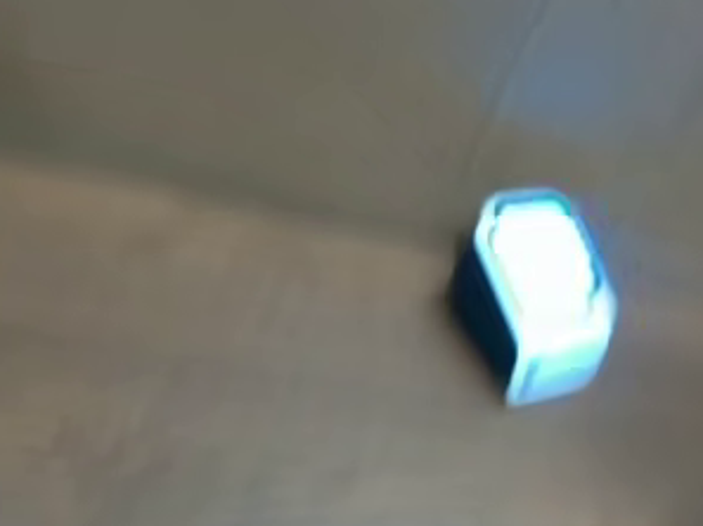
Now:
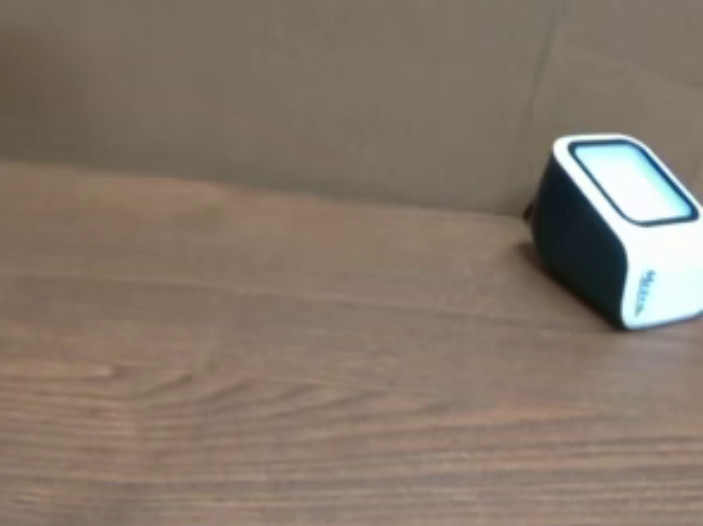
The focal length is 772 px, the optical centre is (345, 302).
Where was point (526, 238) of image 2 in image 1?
[446, 288]
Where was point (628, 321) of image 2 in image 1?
[513, 401]
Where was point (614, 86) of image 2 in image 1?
[550, 156]
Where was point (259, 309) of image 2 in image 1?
[188, 369]
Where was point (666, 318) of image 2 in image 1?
[548, 396]
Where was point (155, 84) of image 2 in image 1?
[111, 97]
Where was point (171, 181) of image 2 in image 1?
[122, 188]
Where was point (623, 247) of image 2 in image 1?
[515, 339]
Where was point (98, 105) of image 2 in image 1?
[53, 108]
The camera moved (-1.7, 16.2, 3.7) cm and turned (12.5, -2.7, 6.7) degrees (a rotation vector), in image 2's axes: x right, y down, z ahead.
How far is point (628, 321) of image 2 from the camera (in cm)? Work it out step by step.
In image 1: (513, 401)
Lens distortion: small
With the camera's turn undone = (513, 401) rotated by (-12.5, 2.7, -6.7) degrees = (583, 558)
Shift in y = 558 - 321 = 237 px
Pixels from centre = 558 - 302 = 256 px
Depth = (focal length × move down - pixels from centre × move ahead) / shift = (772 × 16.2 - 256 × 3.7) / 237 = (12506.4 - 947.2) / 237 = 11559.2 / 237 = 48.8 cm
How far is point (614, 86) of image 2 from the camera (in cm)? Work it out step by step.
In image 1: (550, 156)
Lens distortion: small
With the camera's turn undone = (550, 156) rotated by (-12.5, 2.7, -6.7) degrees = (576, 300)
Shift in y = 300 - 86 = 214 px
Pixels from centre = 300 - 302 = -2 px
Depth = (focal length × move down - pixels from centre × move ahead) / shift = (772 × 16.2 - (-2) × 3.7) / 214 = (12506.4 - (-7.4)) / 214 = 12513.8 / 214 = 58.5 cm
